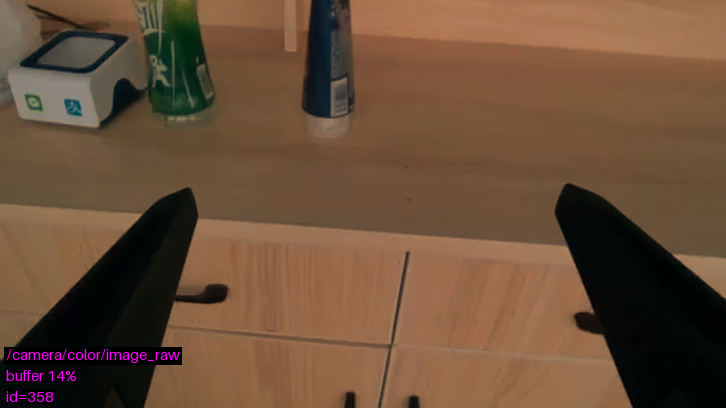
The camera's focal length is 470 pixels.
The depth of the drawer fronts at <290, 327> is 43.8 cm.
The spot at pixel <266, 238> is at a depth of 38.5 cm.
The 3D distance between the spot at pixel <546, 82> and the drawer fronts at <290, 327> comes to 47.9 cm.
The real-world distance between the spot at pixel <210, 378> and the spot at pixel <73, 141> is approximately 29.7 cm.
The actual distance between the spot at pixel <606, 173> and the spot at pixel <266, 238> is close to 35.9 cm.
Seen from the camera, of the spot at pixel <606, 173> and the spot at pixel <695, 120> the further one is the spot at pixel <695, 120>.
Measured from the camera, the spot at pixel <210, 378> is 51.5 cm away.
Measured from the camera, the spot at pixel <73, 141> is 47.6 cm away.
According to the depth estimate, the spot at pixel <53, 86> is 45.7 cm from the camera.
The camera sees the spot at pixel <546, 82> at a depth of 65.3 cm.
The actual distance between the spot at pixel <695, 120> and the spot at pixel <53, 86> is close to 73.7 cm.
